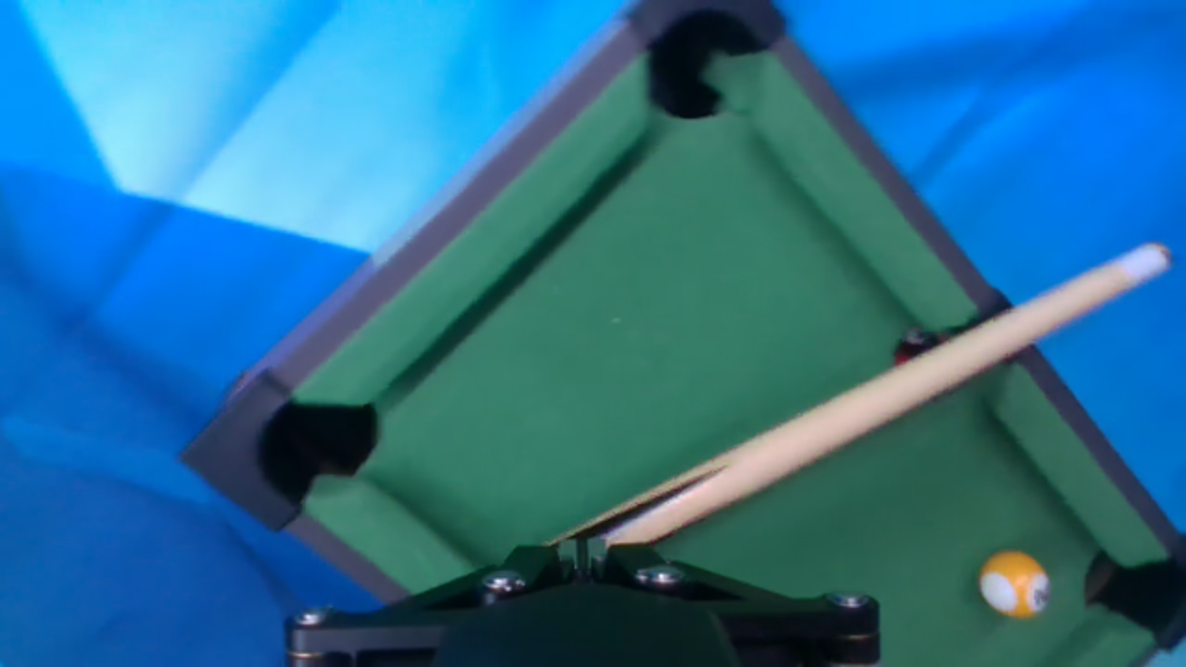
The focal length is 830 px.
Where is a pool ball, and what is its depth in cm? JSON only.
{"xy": [1010, 584], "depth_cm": 33.2}
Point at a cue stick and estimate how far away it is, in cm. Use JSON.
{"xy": [890, 388], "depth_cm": 29.0}
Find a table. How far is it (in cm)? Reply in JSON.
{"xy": [612, 317], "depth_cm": 29.5}
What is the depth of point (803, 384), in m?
0.32
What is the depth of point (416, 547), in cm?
28.2
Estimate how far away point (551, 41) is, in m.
0.32
